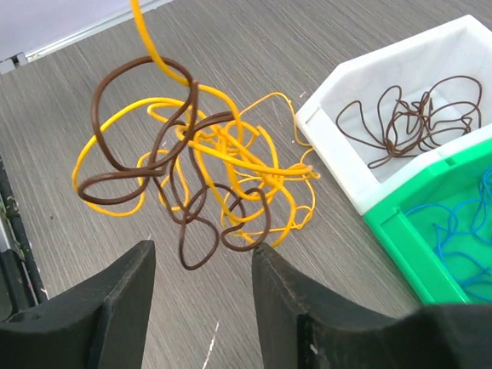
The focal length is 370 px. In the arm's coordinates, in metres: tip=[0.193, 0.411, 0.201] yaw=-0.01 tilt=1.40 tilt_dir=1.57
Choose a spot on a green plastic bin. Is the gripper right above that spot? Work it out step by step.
Green plastic bin: at (444, 184)
Going straight down, the gripper lands at: (222, 336)
Error right in the picture ~ 0.187 m
Error up in the picture ~ 0.104 m
Picture right, in the arm's axes = (cos(yaw), sin(yaw)) = (cos(-0.01), sin(-0.01)) = (1.000, -0.010)
Picture up, in the arm's axes = (-sin(yaw), cos(yaw)) = (0.010, 1.000)
Move = error right * picture right + error up * picture up = 0.187 * (1.000, -0.010) + 0.104 * (0.010, 1.000) = (0.188, 0.102) m
New position = tip + move = (0.193, 0.411) + (0.188, 0.102) = (0.381, 0.513) m
Length of the move = sqrt(0.188**2 + 0.102**2) = 0.214 m
Lined up (within 0.02 m)? 0.214 >= 0.02, so no
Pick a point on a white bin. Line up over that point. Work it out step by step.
White bin: at (460, 48)
Going straight down, the gripper lands at: (222, 336)
Error right in the picture ~ 0.239 m
Error up in the picture ~ 0.245 m
Picture right, in the arm's axes = (cos(yaw), sin(yaw)) = (cos(-0.01), sin(-0.01)) = (1.000, -0.010)
Picture up, in the arm's axes = (-sin(yaw), cos(yaw)) = (0.010, 1.000)
Move = error right * picture right + error up * picture up = 0.239 * (1.000, -0.010) + 0.245 * (0.010, 1.000) = (0.241, 0.243) m
New position = tip + move = (0.193, 0.411) + (0.241, 0.243) = (0.434, 0.654) m
Length of the move = sqrt(0.241**2 + 0.243**2) = 0.342 m
Lined up already (within 0.02 m)? 0.342 >= 0.02, so no
